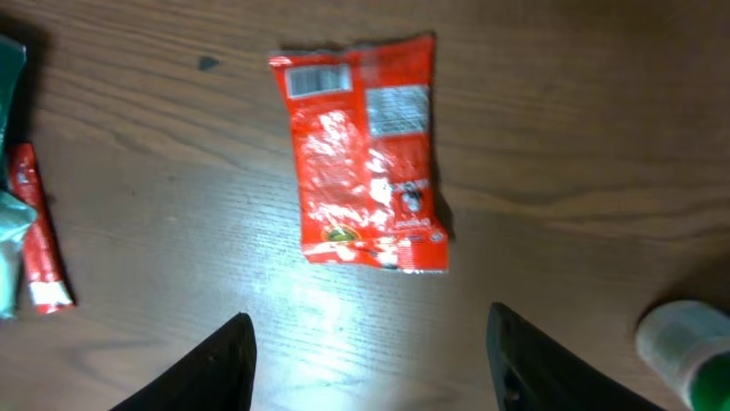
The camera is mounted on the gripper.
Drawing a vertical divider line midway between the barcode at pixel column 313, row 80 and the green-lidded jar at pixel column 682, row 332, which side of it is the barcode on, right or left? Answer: left
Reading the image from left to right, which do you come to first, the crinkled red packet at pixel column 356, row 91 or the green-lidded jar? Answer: the crinkled red packet
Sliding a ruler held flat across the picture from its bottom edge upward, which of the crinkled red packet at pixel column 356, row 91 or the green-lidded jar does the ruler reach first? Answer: the green-lidded jar
